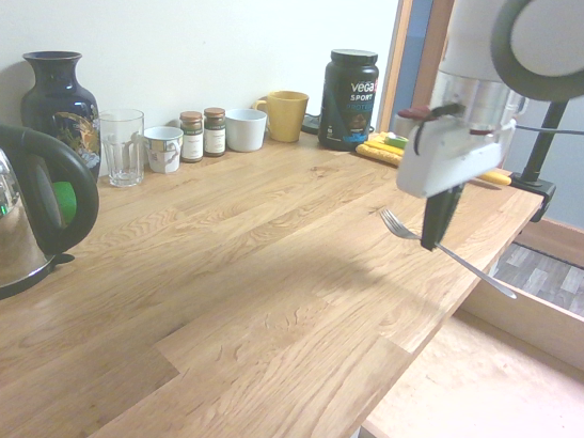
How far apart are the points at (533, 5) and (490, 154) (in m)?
0.247
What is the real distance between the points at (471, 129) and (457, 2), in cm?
13.4
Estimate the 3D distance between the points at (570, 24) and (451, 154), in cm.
18.0
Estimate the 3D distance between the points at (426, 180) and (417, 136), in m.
0.047
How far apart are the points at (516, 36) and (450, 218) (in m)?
0.267
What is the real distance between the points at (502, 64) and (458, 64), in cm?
9.6
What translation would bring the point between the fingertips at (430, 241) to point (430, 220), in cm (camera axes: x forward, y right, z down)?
-2.2, -0.9, -3.0
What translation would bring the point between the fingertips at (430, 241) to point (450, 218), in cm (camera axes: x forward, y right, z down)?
-1.9, 1.6, -3.3
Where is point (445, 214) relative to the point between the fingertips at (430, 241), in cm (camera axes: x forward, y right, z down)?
-3.3, 0.4, -3.9
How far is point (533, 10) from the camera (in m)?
0.309
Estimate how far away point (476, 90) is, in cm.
42.9
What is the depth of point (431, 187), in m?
0.446
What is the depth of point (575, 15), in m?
0.290
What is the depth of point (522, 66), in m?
0.323
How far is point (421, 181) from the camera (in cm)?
43.3
